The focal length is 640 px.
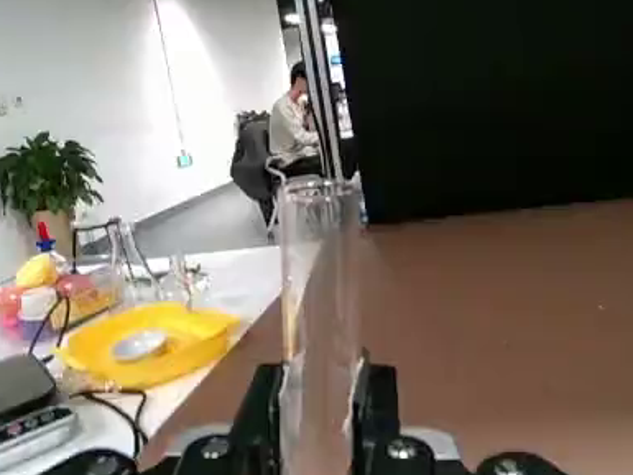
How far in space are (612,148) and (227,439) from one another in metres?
1.197

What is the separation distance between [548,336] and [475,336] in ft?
0.245

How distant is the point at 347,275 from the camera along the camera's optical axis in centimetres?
14.1

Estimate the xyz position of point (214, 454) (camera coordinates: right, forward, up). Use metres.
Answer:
(-0.017, 0.112, -0.036)

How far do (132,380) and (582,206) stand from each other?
0.855 m

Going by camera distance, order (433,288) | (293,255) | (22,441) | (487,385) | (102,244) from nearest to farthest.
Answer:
(293,255), (487,385), (22,441), (433,288), (102,244)

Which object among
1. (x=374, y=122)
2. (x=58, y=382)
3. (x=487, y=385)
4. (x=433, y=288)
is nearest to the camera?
(x=487, y=385)

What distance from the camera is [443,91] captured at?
120.7cm

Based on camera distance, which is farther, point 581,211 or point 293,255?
point 581,211

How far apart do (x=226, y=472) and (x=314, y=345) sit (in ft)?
0.133

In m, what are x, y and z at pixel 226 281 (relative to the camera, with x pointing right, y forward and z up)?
(-0.147, 1.076, -0.072)

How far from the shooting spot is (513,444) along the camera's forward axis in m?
0.477

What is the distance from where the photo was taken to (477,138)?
3.980 feet

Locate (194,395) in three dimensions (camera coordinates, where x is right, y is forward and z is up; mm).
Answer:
(-121, 664, -158)

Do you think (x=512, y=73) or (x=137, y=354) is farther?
(x=512, y=73)

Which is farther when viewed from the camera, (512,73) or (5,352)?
(512,73)

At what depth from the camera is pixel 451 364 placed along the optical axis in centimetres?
62.7

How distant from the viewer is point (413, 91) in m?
1.222

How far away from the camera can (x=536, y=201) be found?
1213 mm

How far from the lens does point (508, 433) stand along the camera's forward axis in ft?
1.615

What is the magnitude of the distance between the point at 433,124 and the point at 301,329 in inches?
44.74

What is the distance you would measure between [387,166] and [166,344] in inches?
26.03

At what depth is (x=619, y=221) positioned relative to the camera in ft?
3.332
